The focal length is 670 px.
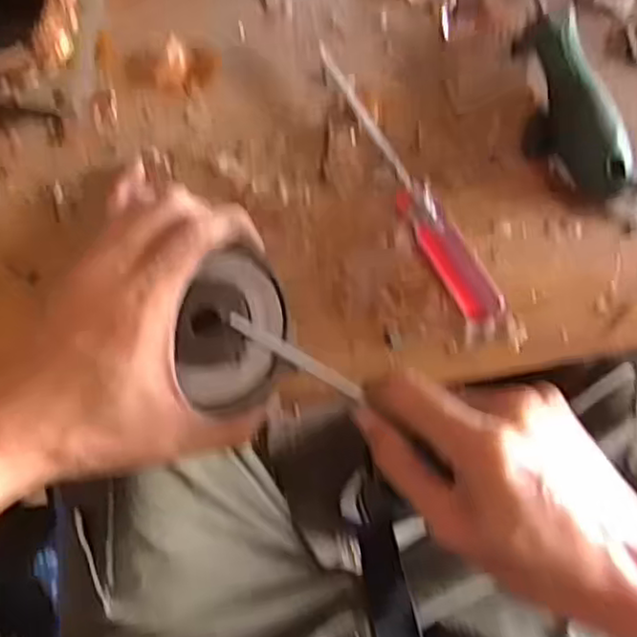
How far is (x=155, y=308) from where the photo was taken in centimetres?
28.6

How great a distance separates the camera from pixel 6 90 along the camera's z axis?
0.304 m

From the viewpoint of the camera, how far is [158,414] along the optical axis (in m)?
0.297

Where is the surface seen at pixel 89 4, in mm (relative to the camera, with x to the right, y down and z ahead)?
(-117, -160, 324)

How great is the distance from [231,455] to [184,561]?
0.083 meters

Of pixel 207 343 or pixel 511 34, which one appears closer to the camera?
pixel 207 343

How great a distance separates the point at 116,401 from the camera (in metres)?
0.287

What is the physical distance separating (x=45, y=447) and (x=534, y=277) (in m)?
0.263

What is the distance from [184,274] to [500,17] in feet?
0.803

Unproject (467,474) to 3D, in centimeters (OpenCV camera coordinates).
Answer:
(6.1, 6.4, 28.9)

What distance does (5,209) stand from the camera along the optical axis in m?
0.341

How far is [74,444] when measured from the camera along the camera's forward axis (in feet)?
0.939

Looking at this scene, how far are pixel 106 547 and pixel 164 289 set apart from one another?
0.272 metres

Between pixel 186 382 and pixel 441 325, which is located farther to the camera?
pixel 441 325

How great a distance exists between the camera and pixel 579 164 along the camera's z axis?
36.7 cm

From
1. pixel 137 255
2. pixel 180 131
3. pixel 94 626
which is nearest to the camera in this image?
pixel 137 255

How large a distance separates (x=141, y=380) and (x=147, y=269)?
0.158ft

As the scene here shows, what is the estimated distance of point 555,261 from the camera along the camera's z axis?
1.247 feet

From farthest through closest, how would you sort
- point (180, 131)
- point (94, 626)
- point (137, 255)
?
point (94, 626), point (180, 131), point (137, 255)

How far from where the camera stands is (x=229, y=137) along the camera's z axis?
0.358 meters

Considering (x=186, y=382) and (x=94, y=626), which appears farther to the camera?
(x=94, y=626)

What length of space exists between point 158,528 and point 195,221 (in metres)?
0.278

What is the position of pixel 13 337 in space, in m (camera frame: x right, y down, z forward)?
(-0.155, 0.009, 0.333)
